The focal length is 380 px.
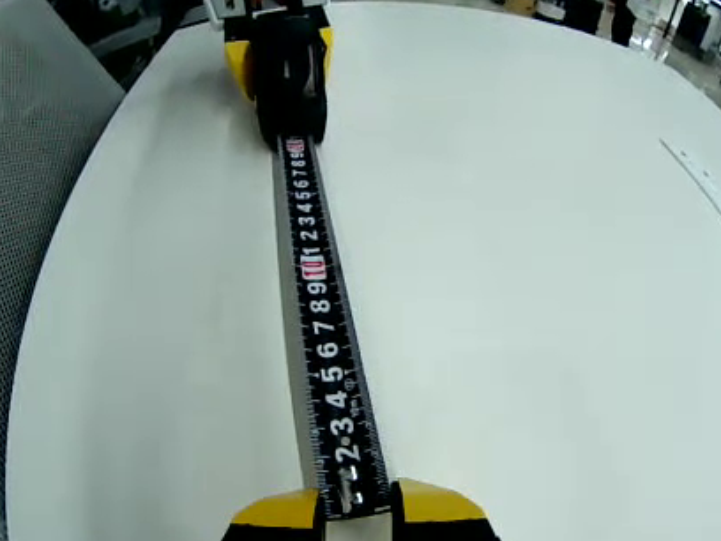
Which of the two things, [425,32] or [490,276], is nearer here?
[490,276]

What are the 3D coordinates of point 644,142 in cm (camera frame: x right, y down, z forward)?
(30.3, -14.8, 30.3)

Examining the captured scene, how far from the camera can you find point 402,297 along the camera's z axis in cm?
17.5

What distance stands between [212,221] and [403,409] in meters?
0.145

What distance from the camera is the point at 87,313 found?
0.165 meters

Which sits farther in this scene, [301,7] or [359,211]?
[301,7]

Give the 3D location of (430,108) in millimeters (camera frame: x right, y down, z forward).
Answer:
(57, -133, 284)

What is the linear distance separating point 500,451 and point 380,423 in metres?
0.052

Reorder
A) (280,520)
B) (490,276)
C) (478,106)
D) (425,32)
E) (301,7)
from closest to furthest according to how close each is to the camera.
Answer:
(280,520) < (490,276) < (301,7) < (478,106) < (425,32)

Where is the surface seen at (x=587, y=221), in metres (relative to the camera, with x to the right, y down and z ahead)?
(0.150, -0.036, 0.215)

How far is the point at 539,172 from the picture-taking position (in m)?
0.242

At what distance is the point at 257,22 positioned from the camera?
20.5 cm

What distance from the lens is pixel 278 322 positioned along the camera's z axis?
16.6cm

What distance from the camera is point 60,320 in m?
0.161

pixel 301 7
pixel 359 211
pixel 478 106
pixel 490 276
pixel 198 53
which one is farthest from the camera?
pixel 198 53

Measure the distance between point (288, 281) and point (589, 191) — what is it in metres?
0.220

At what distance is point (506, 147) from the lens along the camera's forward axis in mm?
257

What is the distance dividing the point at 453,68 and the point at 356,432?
0.363 meters

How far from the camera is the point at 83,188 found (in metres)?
0.228

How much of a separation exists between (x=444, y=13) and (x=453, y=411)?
2.025ft

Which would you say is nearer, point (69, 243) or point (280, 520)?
point (280, 520)

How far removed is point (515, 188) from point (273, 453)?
0.209 metres

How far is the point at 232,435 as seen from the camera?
0.441ft
